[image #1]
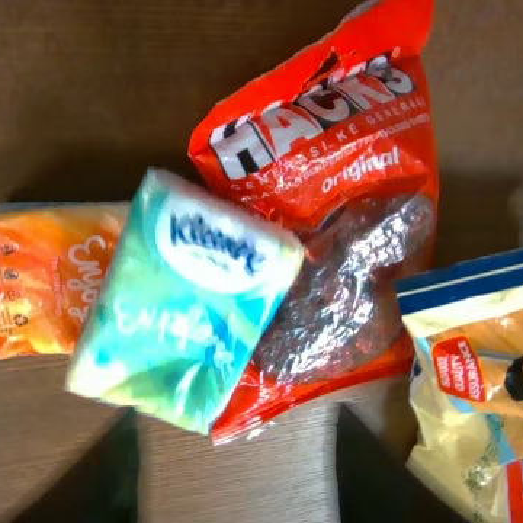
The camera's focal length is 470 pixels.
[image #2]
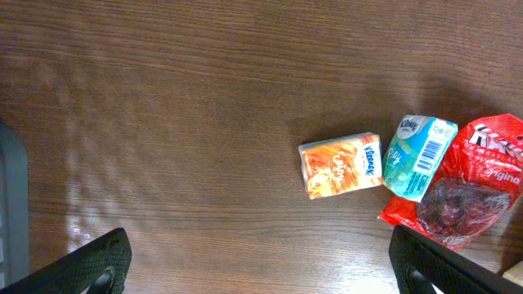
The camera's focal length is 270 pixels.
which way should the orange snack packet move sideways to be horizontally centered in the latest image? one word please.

left

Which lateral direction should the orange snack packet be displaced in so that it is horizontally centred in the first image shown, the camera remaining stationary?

right

